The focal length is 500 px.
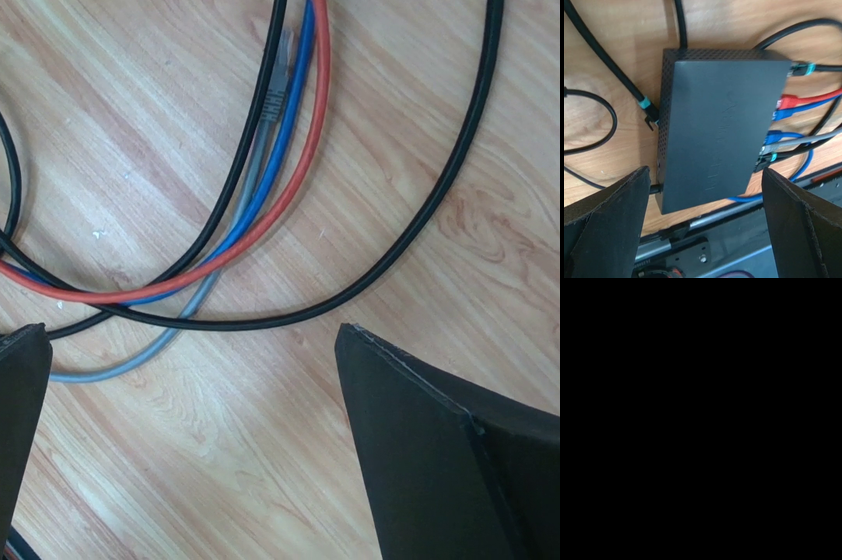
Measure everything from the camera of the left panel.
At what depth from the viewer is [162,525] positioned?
0.321m

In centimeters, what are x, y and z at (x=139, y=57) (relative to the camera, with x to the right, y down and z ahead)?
(-7.6, -12.1, 26.3)

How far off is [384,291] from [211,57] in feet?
0.497

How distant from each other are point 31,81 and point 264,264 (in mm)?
173

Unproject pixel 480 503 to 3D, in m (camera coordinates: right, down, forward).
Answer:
(0.029, 0.033, 0.079)

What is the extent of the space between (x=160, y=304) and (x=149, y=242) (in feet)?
0.123

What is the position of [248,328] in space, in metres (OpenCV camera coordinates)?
(-0.018, 0.026, 0.278)

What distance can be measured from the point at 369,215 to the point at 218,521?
20.8 cm

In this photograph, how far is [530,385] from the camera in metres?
0.271

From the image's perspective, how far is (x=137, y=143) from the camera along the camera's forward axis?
0.894 ft

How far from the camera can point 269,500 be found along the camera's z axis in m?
0.305

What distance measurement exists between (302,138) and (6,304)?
0.704 ft

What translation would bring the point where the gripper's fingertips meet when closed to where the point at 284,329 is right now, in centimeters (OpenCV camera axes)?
(2.8, 1.1, 13.5)

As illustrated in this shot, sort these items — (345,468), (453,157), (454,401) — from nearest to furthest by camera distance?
(454,401)
(453,157)
(345,468)

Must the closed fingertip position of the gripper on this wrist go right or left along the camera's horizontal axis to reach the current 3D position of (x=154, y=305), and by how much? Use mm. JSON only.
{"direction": "left", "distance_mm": 48}

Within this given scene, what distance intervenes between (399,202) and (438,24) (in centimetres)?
8.2

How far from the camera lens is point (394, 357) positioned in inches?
4.53

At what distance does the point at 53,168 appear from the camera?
11.10 inches

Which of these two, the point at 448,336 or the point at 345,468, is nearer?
the point at 448,336

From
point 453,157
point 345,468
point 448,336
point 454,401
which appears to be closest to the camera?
point 454,401

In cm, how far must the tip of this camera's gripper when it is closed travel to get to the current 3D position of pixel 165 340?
15.0

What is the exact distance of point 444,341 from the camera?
0.893ft

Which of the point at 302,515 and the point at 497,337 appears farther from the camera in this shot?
the point at 302,515

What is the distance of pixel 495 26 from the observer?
0.235m

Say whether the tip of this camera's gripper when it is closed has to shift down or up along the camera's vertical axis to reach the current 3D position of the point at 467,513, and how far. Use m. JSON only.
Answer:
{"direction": "down", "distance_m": 0.019}

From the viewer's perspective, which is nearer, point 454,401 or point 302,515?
point 454,401

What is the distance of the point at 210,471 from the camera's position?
30.7 cm
